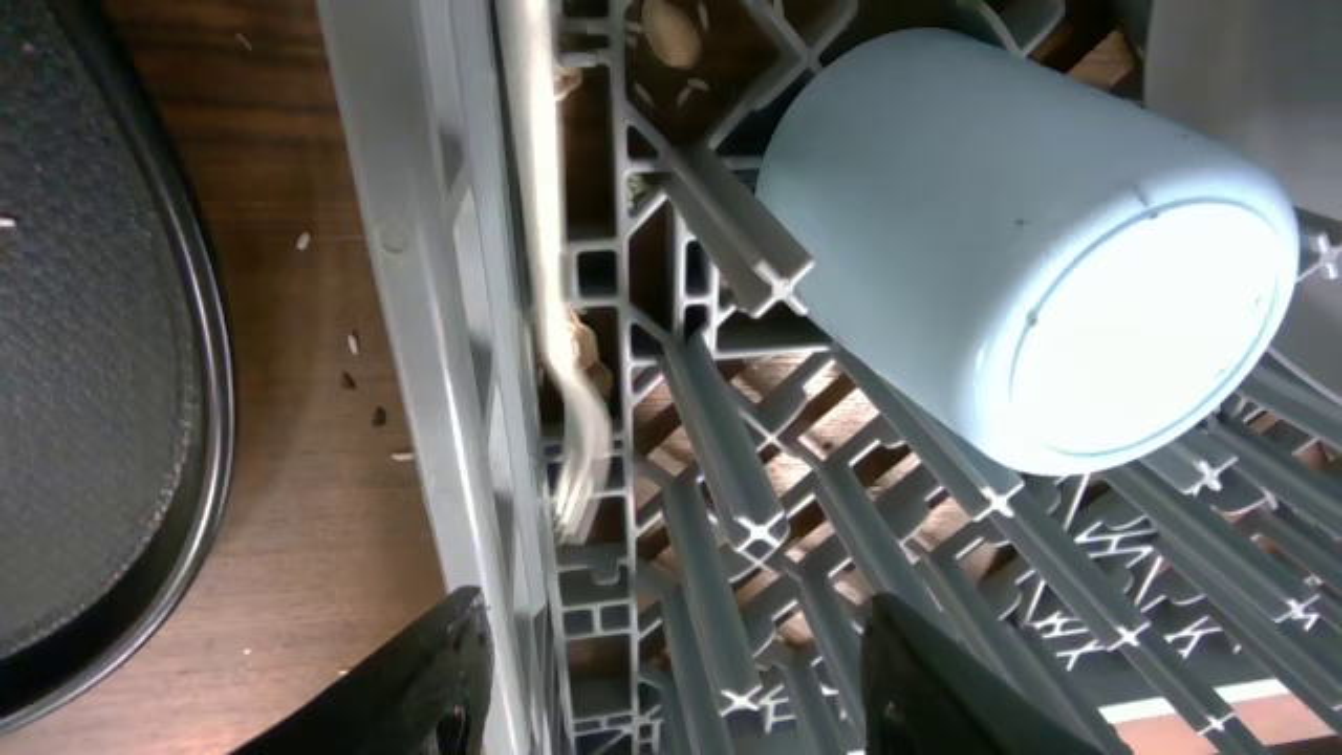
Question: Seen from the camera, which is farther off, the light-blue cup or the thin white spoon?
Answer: The thin white spoon lies farther out.

